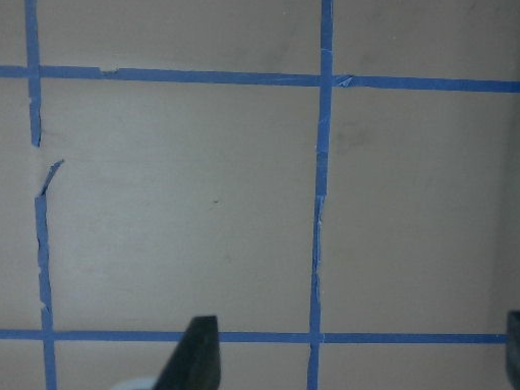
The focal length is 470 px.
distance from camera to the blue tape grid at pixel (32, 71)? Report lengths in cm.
The camera is 39.6 centimetres from the blue tape grid at pixel (32, 71).
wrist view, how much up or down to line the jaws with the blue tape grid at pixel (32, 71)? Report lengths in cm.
You need 9.9 centimetres up.
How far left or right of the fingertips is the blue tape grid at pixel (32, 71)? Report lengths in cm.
Close to 25.8 centimetres left.
